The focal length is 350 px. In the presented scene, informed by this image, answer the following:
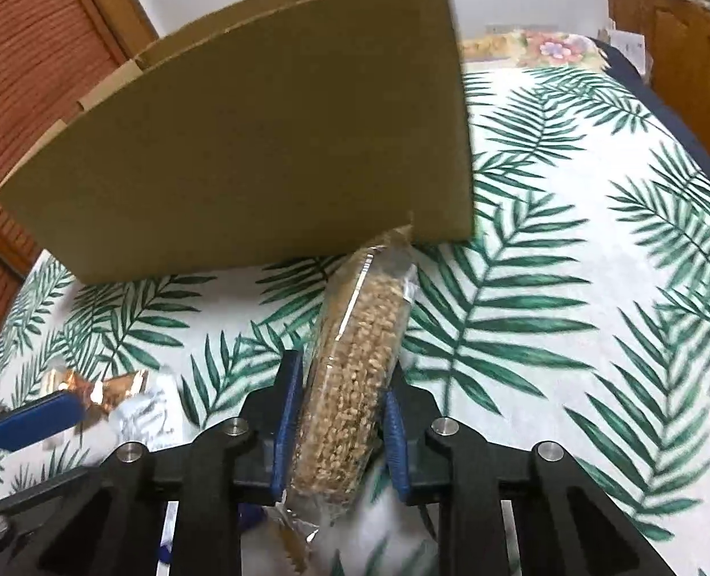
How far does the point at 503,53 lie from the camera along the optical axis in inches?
32.10

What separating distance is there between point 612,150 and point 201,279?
11.05 inches

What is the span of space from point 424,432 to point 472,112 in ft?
0.765

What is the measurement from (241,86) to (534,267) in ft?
0.470

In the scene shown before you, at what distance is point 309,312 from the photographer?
0.550 feet

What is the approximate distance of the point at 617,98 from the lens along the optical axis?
202 millimetres

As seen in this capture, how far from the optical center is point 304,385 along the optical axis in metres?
0.112

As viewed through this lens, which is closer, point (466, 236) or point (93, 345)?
point (466, 236)

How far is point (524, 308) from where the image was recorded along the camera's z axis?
0.139 meters

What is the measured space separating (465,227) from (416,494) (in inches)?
4.80

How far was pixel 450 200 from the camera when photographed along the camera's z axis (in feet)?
0.475

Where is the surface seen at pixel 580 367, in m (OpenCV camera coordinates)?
(0.091, 0.033, 0.118)

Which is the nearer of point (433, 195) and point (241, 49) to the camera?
point (241, 49)

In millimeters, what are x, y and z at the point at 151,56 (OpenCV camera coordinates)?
(-221, -252, 275)

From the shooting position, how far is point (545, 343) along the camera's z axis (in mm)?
128

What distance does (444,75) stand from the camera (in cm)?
9.7

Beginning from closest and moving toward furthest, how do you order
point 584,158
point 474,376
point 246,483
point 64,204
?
1. point 246,483
2. point 474,376
3. point 64,204
4. point 584,158

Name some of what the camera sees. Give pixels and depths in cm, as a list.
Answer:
- cardboard box (261, 131): 11.8 cm
